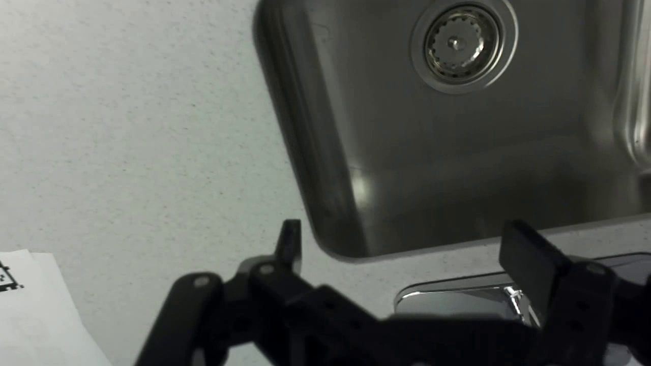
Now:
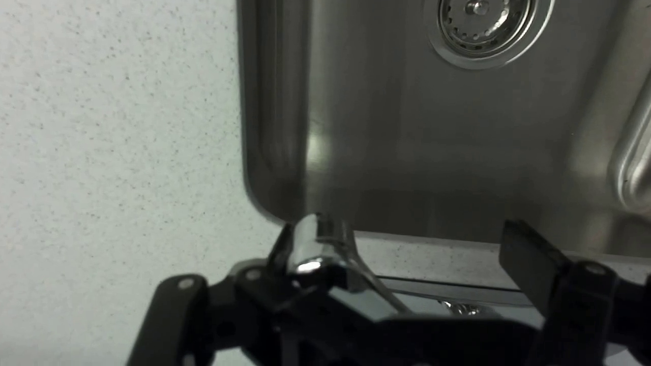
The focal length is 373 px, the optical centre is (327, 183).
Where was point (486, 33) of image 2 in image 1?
[471, 59]
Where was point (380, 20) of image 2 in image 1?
[381, 78]
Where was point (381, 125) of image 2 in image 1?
[407, 155]
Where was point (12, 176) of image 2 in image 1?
[160, 274]
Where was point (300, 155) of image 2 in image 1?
[348, 198]
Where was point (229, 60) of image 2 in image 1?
[284, 162]
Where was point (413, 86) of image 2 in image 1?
[424, 118]
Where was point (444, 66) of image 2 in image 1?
[444, 96]
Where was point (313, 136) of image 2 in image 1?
[356, 180]
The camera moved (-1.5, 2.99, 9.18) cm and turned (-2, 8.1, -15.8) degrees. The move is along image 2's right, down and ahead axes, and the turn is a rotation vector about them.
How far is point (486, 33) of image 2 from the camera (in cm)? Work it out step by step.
In image 1: (471, 59)
Lens distortion: small
Without the rotation = (471, 59) rotated by (2, -8.1, 15.8) degrees = (443, 86)
Disparity in y = 86 - 33 = 53 px
Pixels from centre = 86 - 183 = -97 px
Depth = (focal length * move down - pixels from centre * move ahead) / disparity = (373 * 2.99 - (-97) * 9.18) / 53 = (1115.27 - (-890.46)) / 53 = 2005.73 / 53 = 37.8 cm
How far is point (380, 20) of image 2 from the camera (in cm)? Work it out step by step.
In image 1: (381, 78)
Lens distortion: small
Without the rotation = (381, 78) rotated by (2, -8.1, 15.8) degrees = (357, 77)
Disparity in y = 77 - 20 = 57 px
Pixels from centre = 77 - 183 = -106 px
Depth = (focal length * move down - pixels from centre * move ahead) / disparity = (373 * 2.99 - (-106) * 9.18) / 57 = (1115.27 - (-973.08)) / 57 = 2088.35 / 57 = 36.6 cm
